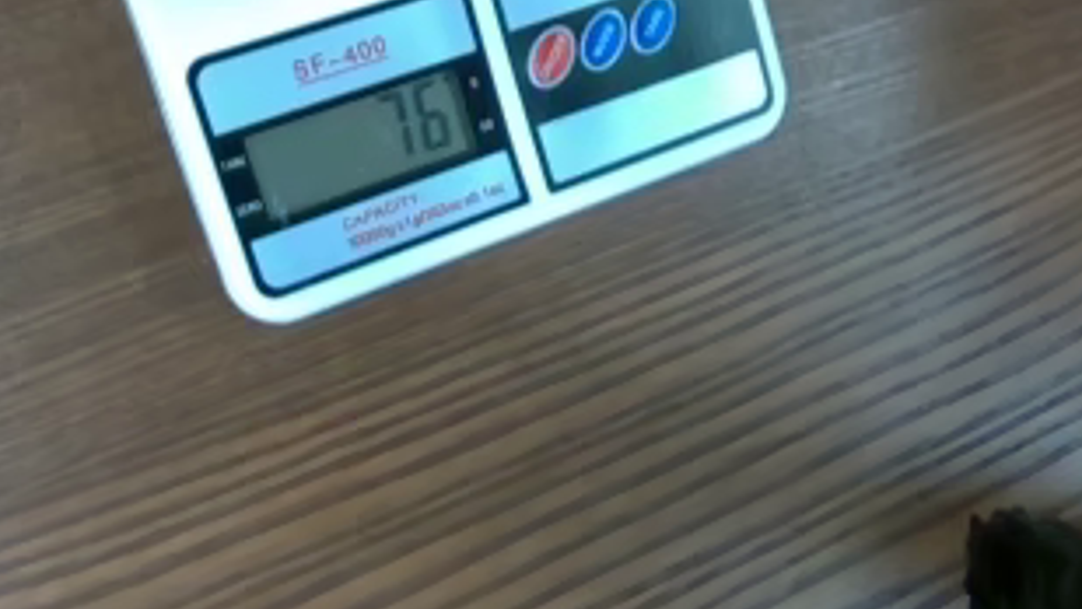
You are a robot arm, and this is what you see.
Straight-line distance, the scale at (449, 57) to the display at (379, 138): 2.5 cm.
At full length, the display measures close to 5.1 cm.
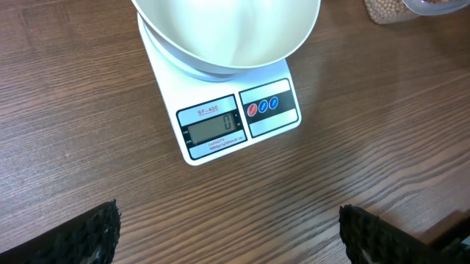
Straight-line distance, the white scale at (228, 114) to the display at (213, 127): 2.3 cm.
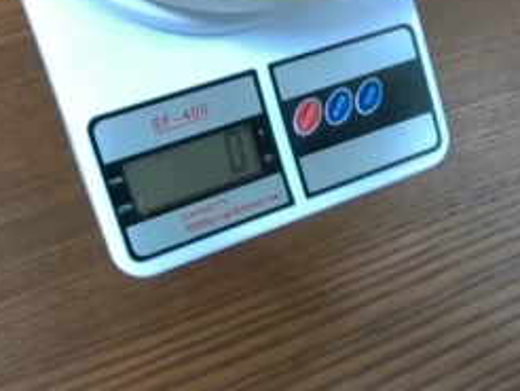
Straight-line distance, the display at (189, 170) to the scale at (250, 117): 3.1 cm.
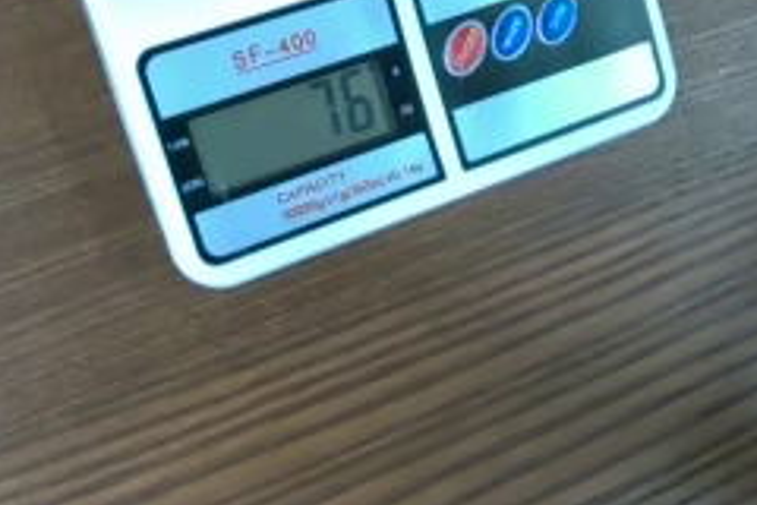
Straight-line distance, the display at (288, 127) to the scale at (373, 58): 2.9 cm.
